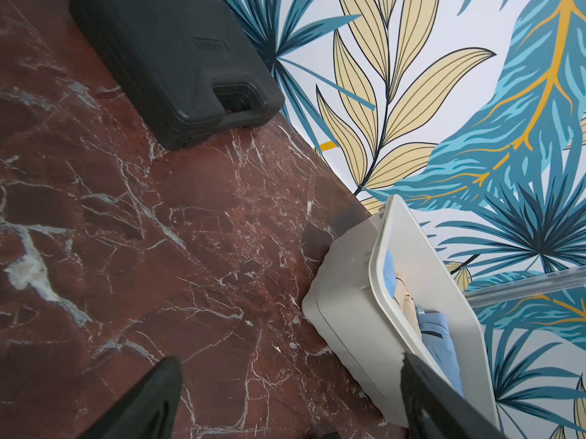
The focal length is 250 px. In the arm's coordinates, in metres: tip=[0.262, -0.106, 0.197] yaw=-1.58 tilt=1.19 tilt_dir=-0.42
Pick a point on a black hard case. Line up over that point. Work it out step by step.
Black hard case: pixel (175, 50)
Where the gripper would land: (127, 378)
Offset right in the picture ≈ -0.062 m (measured in the arm's xy plane; from this camera angle, the point appears right of the landing spot)
Offset up in the picture ≈ 0.309 m
Picture right, in the arm's axes = (cos(yaw), sin(yaw)) = (cos(-1.58), sin(-1.58)) = (-0.009, -1.000)
Picture up, in the arm's axes = (-sin(yaw), cos(yaw)) = (1.000, -0.009)
Move = offset right × picture right + offset up × picture up = -0.062 × (-0.009, -1.000) + 0.309 × (1.000, -0.009) = (0.310, 0.059) m
Target = tip + move = (0.262, -0.106) + (0.310, 0.059) = (0.572, -0.047) m
Length of the move = √(0.310² + 0.059²) = 0.316 m
Lined up to begin with (within 0.02 m)? 0.316 ≥ 0.02, so no
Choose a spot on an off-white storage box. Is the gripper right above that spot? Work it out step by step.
Off-white storage box: pixel (350, 309)
Where the gripper would land: (127, 378)
Offset right in the picture ≈ 0.190 m
Offset up in the picture ≈ 0.068 m
Picture right, in the arm's axes = (cos(yaw), sin(yaw)) = (cos(-1.58), sin(-1.58)) = (-0.009, -1.000)
Picture up, in the arm's axes = (-sin(yaw), cos(yaw)) = (1.000, -0.009)
Move = offset right × picture right + offset up × picture up = 0.190 × (-0.009, -1.000) + 0.068 × (1.000, -0.009) = (0.066, -0.191) m
Target = tip + move = (0.262, -0.106) + (0.066, -0.191) = (0.328, -0.297) m
Length of the move = √(0.066² + (-0.191)²) = 0.202 m
Lined up (within 0.02 m)? 0.202 ≥ 0.02, so no
